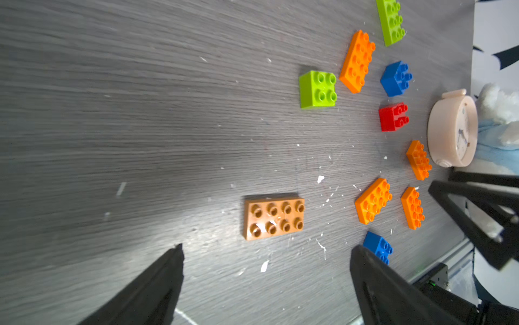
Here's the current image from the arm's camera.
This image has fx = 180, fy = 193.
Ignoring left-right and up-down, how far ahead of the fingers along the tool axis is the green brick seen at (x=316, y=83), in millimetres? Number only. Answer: 126
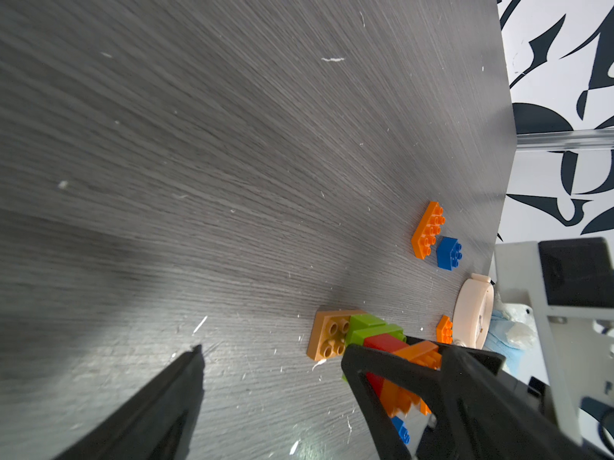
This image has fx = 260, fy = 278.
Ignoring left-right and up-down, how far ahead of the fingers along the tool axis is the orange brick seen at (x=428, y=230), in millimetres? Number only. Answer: 206
